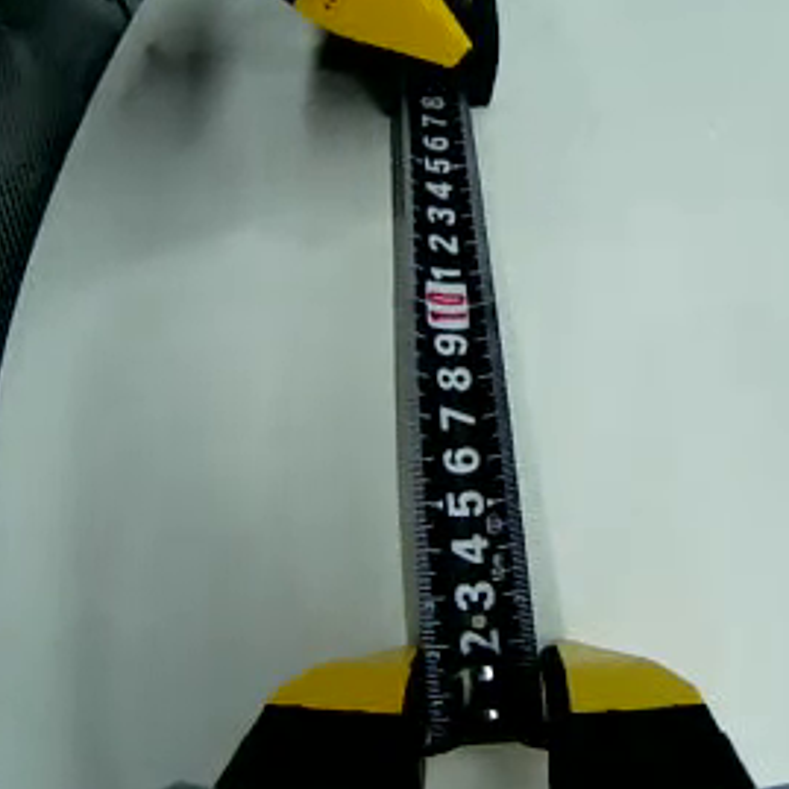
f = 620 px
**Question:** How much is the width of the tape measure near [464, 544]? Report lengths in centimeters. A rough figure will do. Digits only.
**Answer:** 2

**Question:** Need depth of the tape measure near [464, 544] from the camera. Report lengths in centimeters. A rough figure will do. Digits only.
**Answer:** 12

